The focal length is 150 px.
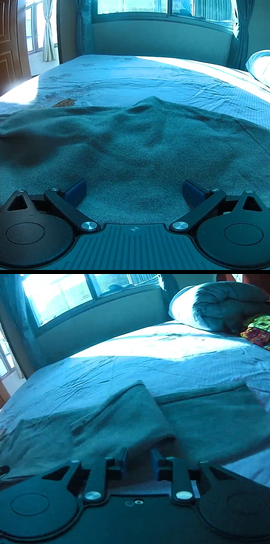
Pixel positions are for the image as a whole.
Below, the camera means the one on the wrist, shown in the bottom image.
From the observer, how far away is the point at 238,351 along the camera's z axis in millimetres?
370

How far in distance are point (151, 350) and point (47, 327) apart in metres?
1.599

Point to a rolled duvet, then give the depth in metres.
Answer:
[211, 305], 0.511 metres

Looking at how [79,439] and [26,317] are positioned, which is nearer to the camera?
[79,439]

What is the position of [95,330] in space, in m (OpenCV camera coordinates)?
(-0.432, -0.858, 1.498)

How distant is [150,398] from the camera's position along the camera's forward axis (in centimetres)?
25.3

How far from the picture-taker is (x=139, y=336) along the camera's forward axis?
0.851 m

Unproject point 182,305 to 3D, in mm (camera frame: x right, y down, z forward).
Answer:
(243, -552, 657)

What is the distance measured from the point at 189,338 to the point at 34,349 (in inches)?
65.60

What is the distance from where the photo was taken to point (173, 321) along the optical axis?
42.24 inches

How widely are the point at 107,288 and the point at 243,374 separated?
2.118 m

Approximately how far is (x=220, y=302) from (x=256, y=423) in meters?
0.652

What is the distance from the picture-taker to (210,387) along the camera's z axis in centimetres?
26.2

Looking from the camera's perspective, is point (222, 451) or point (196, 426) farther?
point (196, 426)

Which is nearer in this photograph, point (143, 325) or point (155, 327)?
point (155, 327)

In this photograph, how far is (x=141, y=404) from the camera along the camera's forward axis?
247 mm

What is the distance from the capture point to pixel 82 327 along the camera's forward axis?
1465 millimetres

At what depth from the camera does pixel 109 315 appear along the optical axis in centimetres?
143.5
